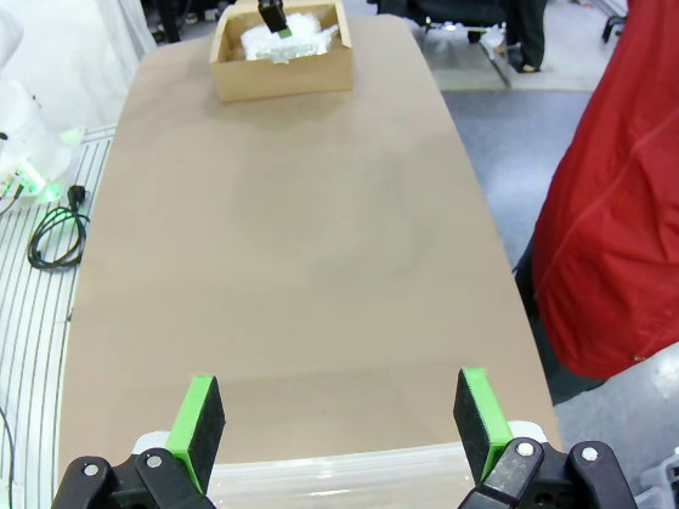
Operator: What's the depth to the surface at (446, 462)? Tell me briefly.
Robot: I'd estimate 390 millimetres.
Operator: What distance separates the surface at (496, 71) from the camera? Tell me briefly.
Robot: Approximately 2241 millimetres.
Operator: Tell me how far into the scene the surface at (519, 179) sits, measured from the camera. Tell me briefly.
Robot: Roughly 1811 millimetres.
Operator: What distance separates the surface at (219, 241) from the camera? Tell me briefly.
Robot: Depth: 588 millimetres.
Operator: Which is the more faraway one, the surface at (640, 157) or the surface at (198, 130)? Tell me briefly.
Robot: That would be the surface at (198, 130).
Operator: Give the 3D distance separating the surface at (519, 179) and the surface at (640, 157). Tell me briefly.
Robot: Just about 1485 millimetres.
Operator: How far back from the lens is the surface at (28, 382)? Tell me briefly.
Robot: That's 614 millimetres.
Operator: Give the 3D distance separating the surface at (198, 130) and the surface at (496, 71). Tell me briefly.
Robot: They're about 2064 millimetres apart.
